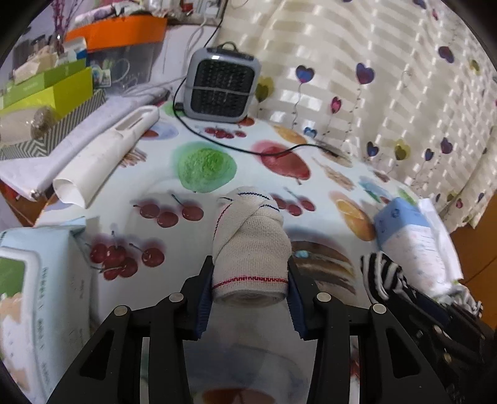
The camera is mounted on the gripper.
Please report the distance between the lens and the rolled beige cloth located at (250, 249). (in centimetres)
9.7cm.
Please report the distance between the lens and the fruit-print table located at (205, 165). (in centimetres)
22.8cm.
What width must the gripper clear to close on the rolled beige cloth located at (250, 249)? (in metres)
0.045m.
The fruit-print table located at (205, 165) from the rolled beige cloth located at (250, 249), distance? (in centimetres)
16.1cm.
